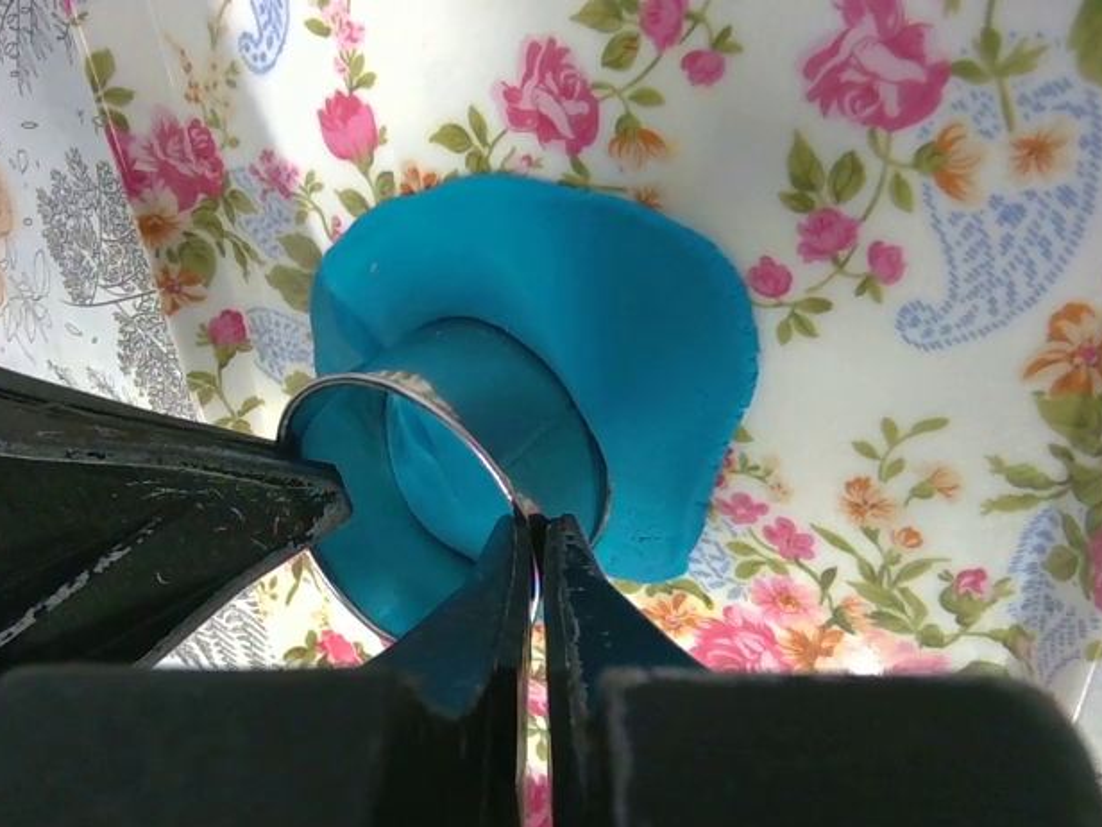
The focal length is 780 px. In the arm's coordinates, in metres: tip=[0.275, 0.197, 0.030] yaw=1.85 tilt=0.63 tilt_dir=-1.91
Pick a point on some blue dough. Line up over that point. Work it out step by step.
Blue dough: pixel (523, 255)
Where the gripper would land: (582, 490)
Gap right in the image ~ -0.017 m
Gap up in the image ~ 0.046 m
Image right, in the arm's axes = (cos(yaw), sin(yaw)) = (cos(1.85), sin(1.85)) = (-0.276, 0.961)
Image up, in the arm's axes = (-sin(yaw), cos(yaw)) = (-0.961, -0.276)
Move = gap right * image right + gap up * image up = -0.017 * (-0.276, 0.961) + 0.046 * (-0.961, -0.276) = (-0.040, -0.029) m
Goal = tip + move = (0.275, 0.197) + (-0.040, -0.029) = (0.235, 0.168) m
Distance to move = sqrt((-0.040)**2 + (-0.029)**2) = 0.049 m
Lined up already (within 0.02 m)? 0.049 >= 0.02, so no
